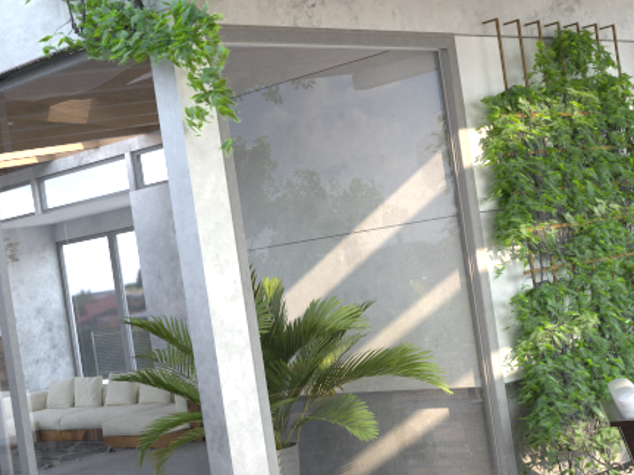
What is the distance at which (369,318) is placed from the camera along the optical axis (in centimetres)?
639

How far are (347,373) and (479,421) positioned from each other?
104 centimetres

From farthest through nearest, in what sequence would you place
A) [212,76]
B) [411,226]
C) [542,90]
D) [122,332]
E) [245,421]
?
1. [542,90]
2. [411,226]
3. [122,332]
4. [245,421]
5. [212,76]

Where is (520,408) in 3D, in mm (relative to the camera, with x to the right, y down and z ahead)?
(1129, 953, 7273)

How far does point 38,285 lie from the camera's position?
21.7 feet

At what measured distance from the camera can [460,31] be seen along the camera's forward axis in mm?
7107

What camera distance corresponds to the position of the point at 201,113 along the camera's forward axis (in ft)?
17.5

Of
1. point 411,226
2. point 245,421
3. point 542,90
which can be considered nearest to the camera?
point 245,421

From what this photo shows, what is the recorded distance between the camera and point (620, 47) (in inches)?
329

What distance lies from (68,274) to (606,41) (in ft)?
12.5

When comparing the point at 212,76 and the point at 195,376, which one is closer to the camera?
the point at 212,76

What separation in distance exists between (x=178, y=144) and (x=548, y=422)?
2.65 meters

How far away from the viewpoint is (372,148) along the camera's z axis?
656cm

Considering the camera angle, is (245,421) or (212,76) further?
(245,421)

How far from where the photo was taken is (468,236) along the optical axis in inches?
277

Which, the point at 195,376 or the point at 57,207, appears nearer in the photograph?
the point at 195,376

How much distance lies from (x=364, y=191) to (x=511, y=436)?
163 cm

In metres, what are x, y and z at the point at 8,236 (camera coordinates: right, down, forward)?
(-1.62, 0.00, 6.78)

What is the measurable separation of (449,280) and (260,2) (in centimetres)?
183

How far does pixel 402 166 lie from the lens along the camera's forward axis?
22.0 feet

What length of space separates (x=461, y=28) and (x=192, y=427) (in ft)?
8.87

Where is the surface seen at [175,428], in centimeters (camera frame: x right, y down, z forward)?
(-65, 89, 596)

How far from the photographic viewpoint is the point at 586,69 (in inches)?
306
